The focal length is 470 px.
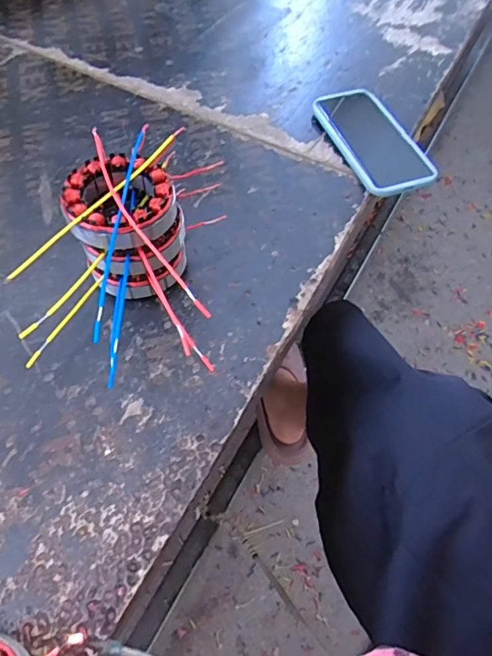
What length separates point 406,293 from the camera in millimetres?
1104

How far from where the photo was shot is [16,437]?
14.22 inches

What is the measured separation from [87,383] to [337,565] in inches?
13.21

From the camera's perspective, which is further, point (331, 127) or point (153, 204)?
point (331, 127)

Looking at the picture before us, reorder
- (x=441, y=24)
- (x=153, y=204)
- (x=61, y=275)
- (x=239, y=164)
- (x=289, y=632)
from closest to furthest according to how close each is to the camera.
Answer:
1. (x=153, y=204)
2. (x=61, y=275)
3. (x=239, y=164)
4. (x=441, y=24)
5. (x=289, y=632)

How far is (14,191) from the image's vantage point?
1.629 feet

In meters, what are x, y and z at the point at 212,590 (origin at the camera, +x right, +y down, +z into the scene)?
(-0.057, 0.445, 0.792)

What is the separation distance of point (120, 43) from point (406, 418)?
2.034ft

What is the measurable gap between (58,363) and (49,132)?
0.308 meters

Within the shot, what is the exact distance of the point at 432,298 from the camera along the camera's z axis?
109.2 cm

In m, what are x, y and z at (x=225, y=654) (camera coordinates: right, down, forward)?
(-0.033, 0.519, 0.743)

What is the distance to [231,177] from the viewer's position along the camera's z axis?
1.686ft

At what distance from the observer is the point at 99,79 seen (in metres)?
0.599

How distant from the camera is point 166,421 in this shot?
0.368 metres

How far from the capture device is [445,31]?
680 millimetres

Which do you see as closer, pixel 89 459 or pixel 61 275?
pixel 89 459

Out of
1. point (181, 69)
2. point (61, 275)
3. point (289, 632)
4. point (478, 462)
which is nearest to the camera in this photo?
point (478, 462)

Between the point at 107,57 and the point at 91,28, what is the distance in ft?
0.255

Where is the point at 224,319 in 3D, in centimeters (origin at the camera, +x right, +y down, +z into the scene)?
(-1.9, -0.7, 42.0)

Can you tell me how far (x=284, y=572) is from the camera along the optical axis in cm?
80.9

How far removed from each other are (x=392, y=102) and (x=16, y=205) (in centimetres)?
45.7

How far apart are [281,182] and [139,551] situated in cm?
38.2

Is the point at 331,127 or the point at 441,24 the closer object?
the point at 331,127
